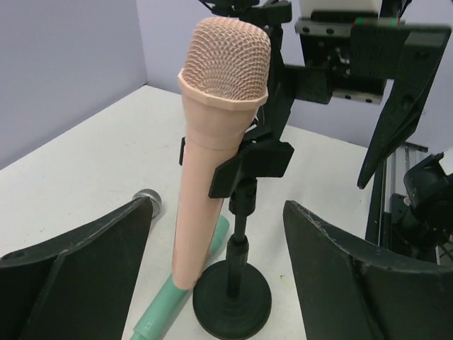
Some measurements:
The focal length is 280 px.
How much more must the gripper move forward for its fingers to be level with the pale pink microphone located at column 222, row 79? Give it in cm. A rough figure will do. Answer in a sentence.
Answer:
The approach-axis offset between the TCP and the pale pink microphone located at column 222, row 79 is 6 cm.
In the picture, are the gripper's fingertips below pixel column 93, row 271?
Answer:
No.
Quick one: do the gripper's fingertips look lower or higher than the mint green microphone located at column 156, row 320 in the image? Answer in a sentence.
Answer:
The gripper's fingertips are higher in the image.
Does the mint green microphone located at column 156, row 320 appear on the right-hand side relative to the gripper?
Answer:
no
